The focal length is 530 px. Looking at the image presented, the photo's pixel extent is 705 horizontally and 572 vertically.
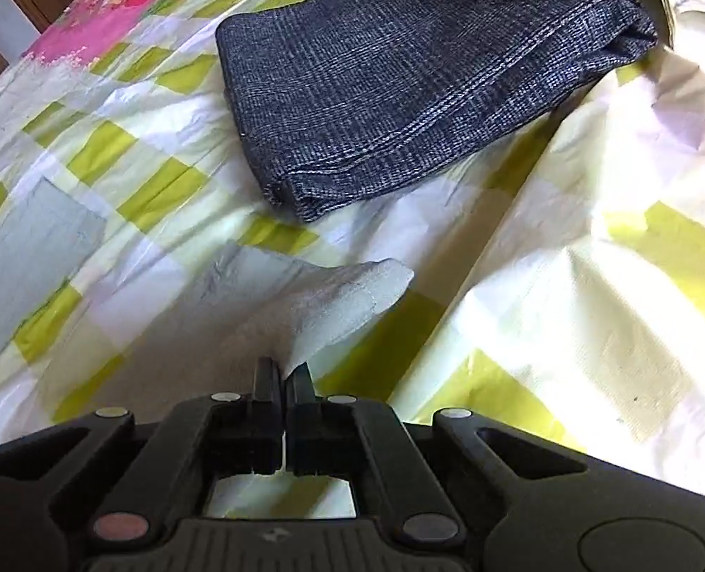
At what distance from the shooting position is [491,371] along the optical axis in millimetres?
156

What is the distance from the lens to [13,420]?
0.255 metres

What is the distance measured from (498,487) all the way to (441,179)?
19.3 cm

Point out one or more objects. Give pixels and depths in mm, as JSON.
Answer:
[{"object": "bed", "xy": [658, 267], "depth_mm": 160}, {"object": "grey garment", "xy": [411, 62], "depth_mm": 259}, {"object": "pants", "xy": [341, 308], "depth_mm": 155}]

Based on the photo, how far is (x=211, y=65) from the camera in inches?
16.00

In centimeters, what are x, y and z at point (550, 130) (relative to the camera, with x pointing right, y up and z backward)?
(9.5, 7.0, -22.9)

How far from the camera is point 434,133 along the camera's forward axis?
230 millimetres

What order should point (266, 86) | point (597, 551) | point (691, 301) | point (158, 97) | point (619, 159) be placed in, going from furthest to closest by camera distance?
point (158, 97), point (266, 86), point (619, 159), point (691, 301), point (597, 551)

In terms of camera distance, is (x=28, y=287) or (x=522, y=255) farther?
(x=28, y=287)

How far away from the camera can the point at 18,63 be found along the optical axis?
0.905 metres

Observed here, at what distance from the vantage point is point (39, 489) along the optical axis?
0.189 ft

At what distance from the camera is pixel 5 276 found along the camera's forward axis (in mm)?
345

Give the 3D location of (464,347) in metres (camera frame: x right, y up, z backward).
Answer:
(0.035, -0.019, -0.161)

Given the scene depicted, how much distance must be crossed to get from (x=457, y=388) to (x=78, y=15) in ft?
3.627

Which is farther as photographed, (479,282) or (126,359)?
(126,359)

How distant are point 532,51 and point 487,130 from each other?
43 millimetres

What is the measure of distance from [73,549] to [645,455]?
0.145m

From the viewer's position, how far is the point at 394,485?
0.225ft
